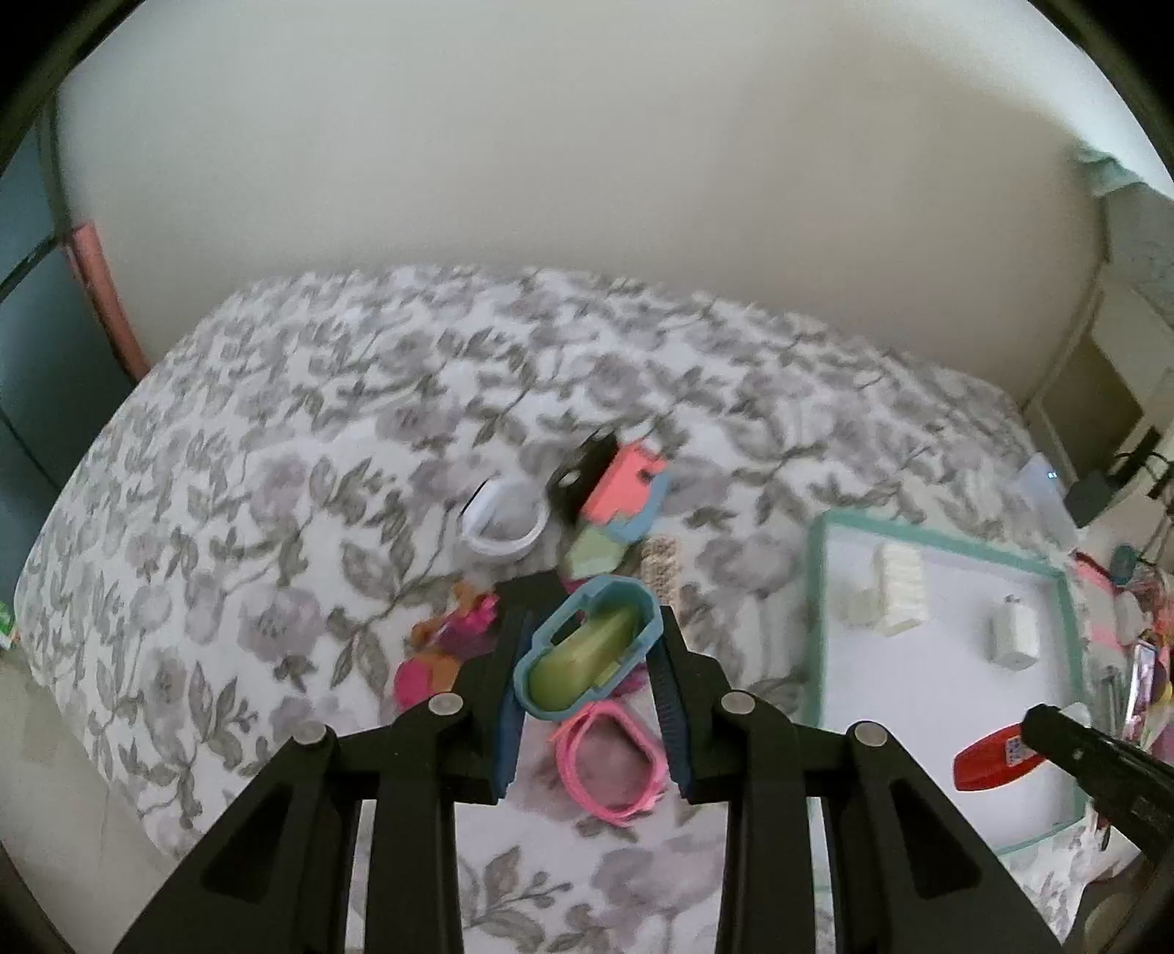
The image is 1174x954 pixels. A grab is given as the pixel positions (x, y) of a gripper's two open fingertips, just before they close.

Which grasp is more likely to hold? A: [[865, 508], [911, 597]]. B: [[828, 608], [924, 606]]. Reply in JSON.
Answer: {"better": "B", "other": "slips"}

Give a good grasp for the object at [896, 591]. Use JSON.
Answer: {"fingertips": [[858, 553], [900, 653]]}

